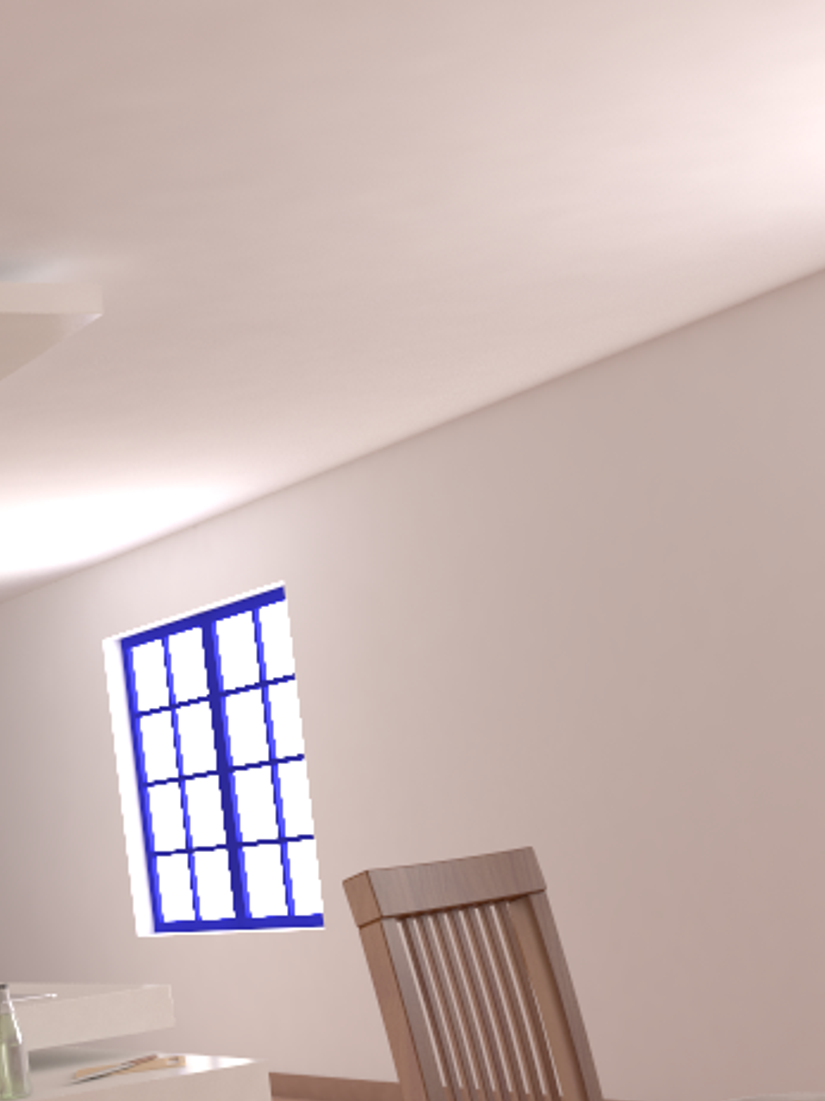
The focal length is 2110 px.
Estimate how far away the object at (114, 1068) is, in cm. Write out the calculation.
Edges: (72, 1078), (167, 1056)
Real span ≈ 20.8 cm
Span in pixels = √((167 − 72)² + (1078 − 1056)²) = 98 px
Distance = focal length × real span ÷ span in pixels = 2110 × 20.8 ÷ 98 = 447.8 cm
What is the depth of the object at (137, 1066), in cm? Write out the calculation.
Edges: (75, 1075), (187, 1057)
Real span ≈ 24.6 cm
Span in pixels = √((187 − 75)² + (1075 − 1057)²) = 113 px
Distance = focal length × real span ÷ span in pixels = 2110 × 24.6 ÷ 113 = 459.3 cm
